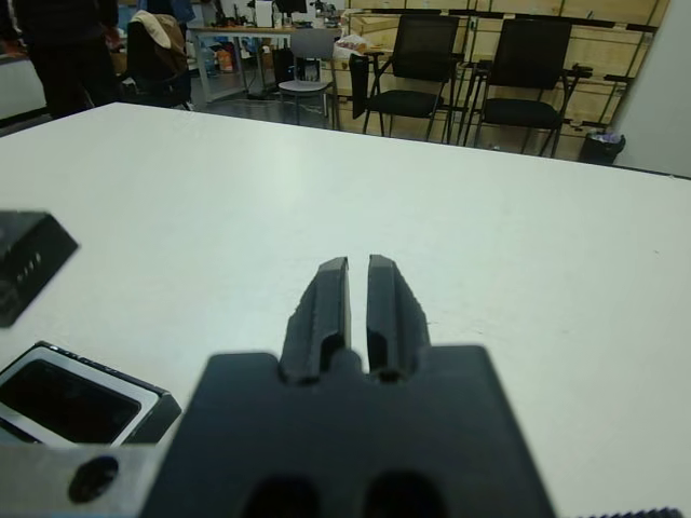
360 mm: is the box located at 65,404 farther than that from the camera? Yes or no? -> no
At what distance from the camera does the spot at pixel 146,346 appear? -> 227 mm
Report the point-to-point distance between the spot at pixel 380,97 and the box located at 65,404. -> 2366 mm
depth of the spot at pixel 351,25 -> 2682 mm
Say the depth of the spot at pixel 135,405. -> 171 mm
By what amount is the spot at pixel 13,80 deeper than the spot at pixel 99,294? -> 2515 mm
